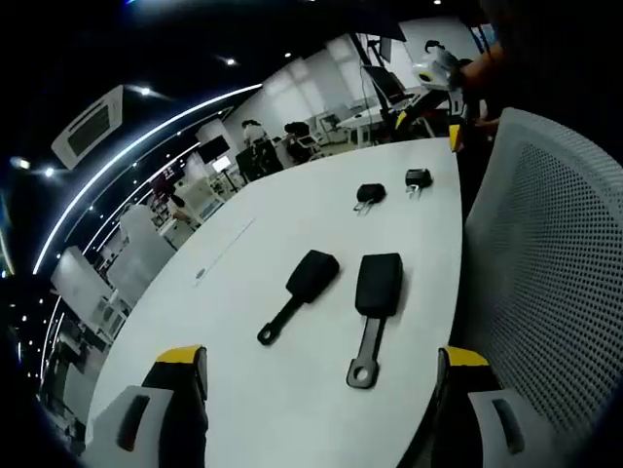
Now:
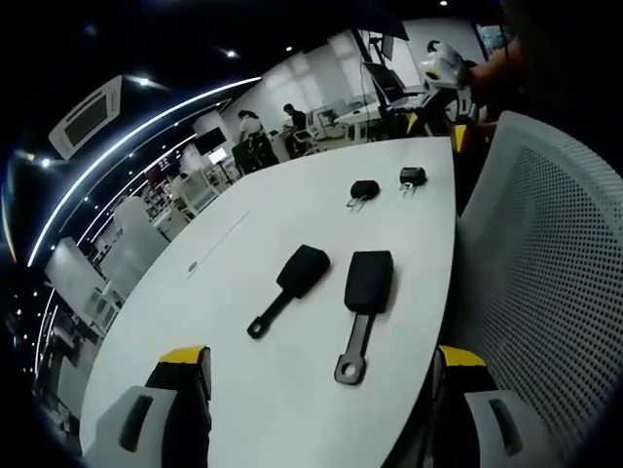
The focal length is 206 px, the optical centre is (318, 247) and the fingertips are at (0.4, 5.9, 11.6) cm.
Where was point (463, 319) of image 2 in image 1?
[474, 321]
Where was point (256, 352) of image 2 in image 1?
[266, 358]
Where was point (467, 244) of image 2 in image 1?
[475, 244]
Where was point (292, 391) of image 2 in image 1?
[303, 397]
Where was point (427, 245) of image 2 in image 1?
[435, 246]
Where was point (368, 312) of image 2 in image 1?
[379, 315]
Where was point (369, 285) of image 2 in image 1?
[379, 288]
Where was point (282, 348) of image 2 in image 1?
[293, 354]
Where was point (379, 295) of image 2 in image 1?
[389, 298]
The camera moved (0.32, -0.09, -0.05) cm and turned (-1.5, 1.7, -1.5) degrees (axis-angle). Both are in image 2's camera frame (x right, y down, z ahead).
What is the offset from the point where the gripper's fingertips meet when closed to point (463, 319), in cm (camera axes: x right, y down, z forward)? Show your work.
Match in image 1: (474, 321)
Lens distortion: too large to triangulate
Depth ~ 17.5 cm
Right of the camera ~ 15.9 cm
Down from the camera ~ 7.9 cm
Offset = (right, down, depth) - fingertips = (15.9, 7.9, 17.5) - (0.4, 5.9, 11.6) = (15.5, 2.0, 5.9) cm
Between the fingers? no
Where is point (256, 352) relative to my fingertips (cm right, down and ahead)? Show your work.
Match in image 1: (266, 358)
Lens distortion: too large to triangulate
Depth ~ 24.4 cm
Right of the camera ~ -8.4 cm
Down from the camera ~ 14.2 cm
Offset = (right, down, depth) - fingertips = (-8.4, 14.2, 24.4) - (0.4, 5.9, 11.6) = (-8.8, 8.3, 12.8) cm
Between the fingers? no
